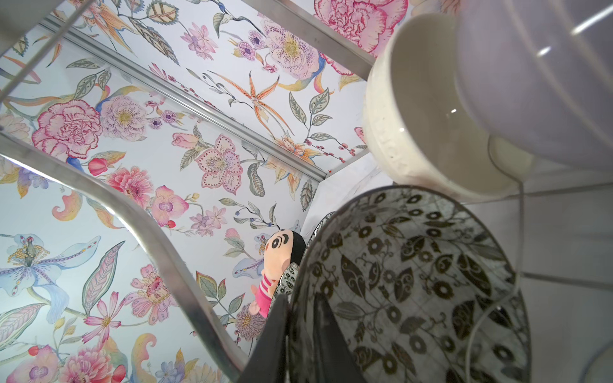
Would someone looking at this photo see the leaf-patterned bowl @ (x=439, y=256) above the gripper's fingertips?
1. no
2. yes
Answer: 2
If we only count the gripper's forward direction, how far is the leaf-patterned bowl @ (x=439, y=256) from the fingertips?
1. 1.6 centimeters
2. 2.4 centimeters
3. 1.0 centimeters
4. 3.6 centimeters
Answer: 4
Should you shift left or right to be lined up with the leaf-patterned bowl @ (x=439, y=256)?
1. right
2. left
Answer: 1
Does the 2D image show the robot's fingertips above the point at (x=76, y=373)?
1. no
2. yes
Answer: 2
